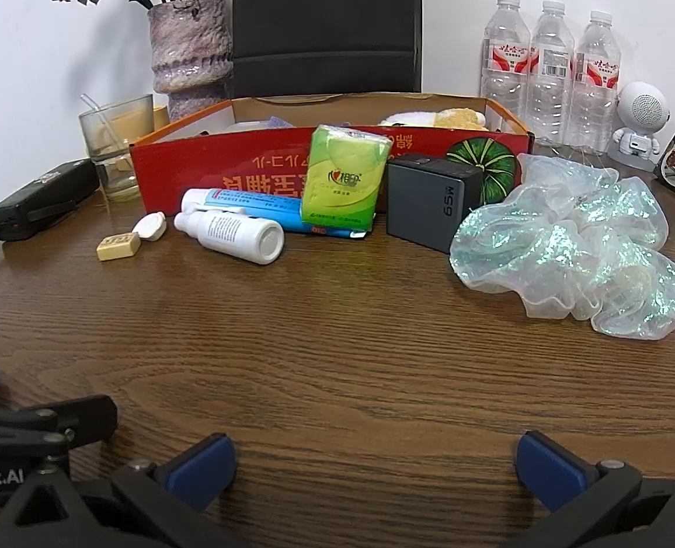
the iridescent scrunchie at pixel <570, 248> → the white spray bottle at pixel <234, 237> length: 7.7 in
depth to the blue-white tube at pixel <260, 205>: 12.5 in
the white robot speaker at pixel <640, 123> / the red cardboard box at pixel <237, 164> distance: 21.7 in
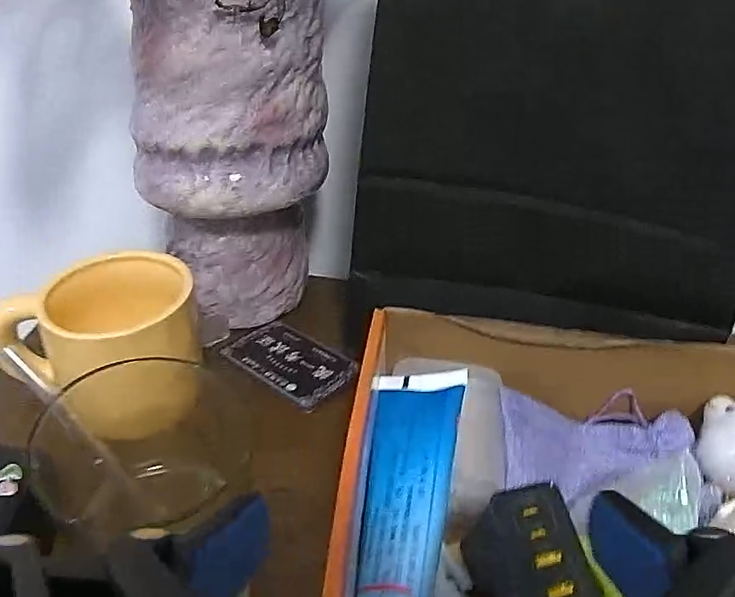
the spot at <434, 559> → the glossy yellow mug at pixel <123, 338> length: 7.5 in
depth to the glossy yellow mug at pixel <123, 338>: 12.3 in
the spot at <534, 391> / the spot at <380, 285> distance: 4.6 in
